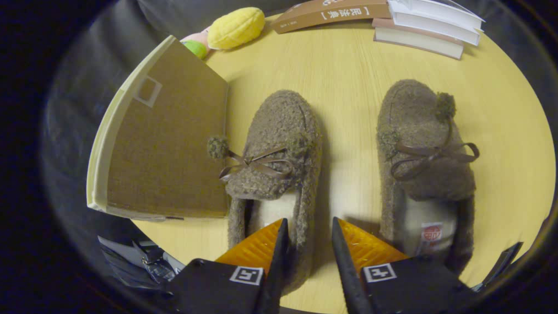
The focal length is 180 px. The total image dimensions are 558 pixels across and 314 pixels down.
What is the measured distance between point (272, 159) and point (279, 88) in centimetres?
18.9

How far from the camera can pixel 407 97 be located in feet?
0.378

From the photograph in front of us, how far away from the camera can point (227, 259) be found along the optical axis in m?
0.084

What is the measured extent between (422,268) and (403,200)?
0.203 ft

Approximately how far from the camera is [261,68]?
0.309 m

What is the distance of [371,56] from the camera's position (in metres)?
0.223

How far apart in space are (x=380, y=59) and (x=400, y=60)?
34 mm

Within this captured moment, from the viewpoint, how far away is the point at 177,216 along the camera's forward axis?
16.1 cm

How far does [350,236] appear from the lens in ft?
0.350

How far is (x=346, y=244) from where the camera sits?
0.310ft

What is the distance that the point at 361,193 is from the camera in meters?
0.165

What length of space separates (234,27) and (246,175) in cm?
43.6

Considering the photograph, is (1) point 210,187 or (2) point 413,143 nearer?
(2) point 413,143

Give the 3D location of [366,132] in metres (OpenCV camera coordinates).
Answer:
(0.098, -0.032, 0.186)

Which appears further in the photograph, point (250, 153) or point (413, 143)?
point (250, 153)

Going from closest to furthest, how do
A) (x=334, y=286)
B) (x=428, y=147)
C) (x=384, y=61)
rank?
(x=428, y=147), (x=334, y=286), (x=384, y=61)

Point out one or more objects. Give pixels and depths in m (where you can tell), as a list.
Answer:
- yellow plush toy (236, 27): 0.325 m
- brown book (332, 12)
- storage box (166, 140): 0.172 m

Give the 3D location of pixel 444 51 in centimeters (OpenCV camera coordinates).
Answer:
(26.9, -21.2, 15.3)
